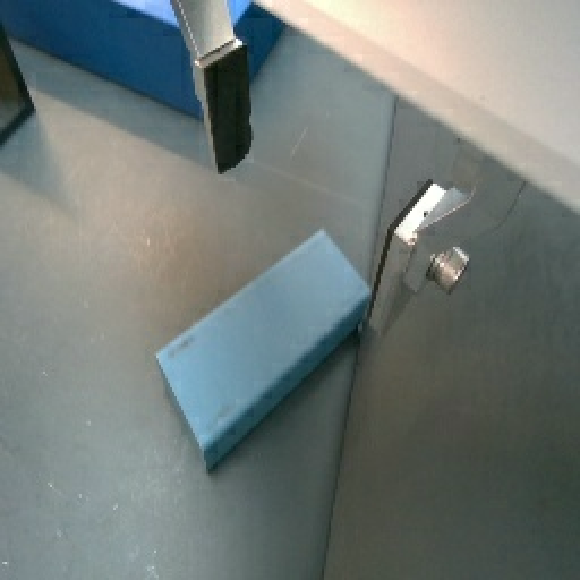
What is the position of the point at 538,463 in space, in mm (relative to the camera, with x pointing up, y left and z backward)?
(-40, -78, -107)

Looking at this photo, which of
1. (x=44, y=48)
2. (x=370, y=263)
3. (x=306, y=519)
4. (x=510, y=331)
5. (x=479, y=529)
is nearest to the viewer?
(x=479, y=529)

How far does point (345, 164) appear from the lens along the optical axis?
0.857 feet

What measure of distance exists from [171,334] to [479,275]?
151mm

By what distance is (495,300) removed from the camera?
144 mm

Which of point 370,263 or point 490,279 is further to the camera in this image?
point 370,263

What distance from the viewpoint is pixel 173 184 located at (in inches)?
9.20

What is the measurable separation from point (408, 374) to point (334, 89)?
0.706 ft

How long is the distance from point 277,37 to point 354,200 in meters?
0.162

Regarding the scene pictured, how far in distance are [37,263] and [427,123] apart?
25.6cm

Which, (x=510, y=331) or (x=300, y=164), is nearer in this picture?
(x=510, y=331)

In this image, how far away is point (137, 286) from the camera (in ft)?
0.646

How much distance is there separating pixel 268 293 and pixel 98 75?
215 millimetres

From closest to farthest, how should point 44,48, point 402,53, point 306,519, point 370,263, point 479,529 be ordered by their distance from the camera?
point 402,53
point 479,529
point 306,519
point 370,263
point 44,48

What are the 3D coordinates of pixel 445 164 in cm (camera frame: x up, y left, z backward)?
(5.6, -9.7, -21.0)

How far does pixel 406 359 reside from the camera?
0.528ft

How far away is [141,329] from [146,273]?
28 mm

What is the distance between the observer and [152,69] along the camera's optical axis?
0.832ft

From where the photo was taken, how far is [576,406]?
107mm

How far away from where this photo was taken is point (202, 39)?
14.6 centimetres

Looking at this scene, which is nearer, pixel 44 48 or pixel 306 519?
pixel 306 519

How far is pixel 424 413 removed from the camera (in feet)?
0.464

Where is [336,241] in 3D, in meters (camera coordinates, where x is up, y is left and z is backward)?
(0.023, -0.034, -0.227)
